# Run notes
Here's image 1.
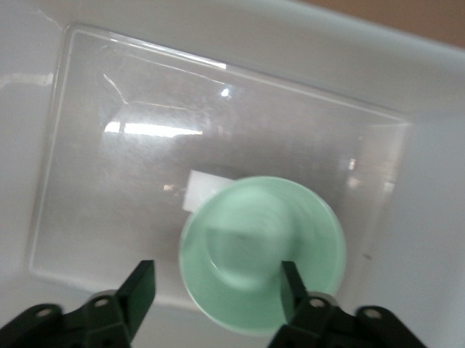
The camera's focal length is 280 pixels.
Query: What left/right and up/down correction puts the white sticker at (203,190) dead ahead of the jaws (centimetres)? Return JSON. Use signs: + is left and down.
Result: {"left_cm": 1.7, "down_cm": -4.3}
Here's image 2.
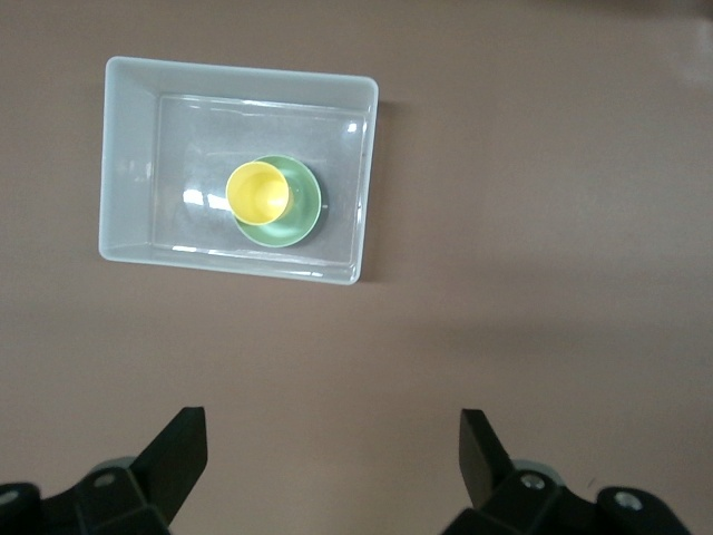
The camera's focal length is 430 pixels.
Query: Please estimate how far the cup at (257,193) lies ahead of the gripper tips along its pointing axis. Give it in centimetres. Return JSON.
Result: {"answer_cm": 39.8}
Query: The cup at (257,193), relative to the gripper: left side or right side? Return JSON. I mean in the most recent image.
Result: {"answer": "left"}
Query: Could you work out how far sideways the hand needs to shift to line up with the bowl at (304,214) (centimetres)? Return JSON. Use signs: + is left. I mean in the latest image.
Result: {"left_cm": 6.4}
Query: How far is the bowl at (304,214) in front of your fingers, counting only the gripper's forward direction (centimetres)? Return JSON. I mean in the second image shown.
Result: {"answer_cm": 42.4}
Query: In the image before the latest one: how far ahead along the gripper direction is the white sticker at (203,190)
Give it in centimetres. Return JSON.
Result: {"answer_cm": 8.8}
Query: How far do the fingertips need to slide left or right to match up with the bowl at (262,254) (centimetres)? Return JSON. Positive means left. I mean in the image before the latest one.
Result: {"left_cm": -3.6}
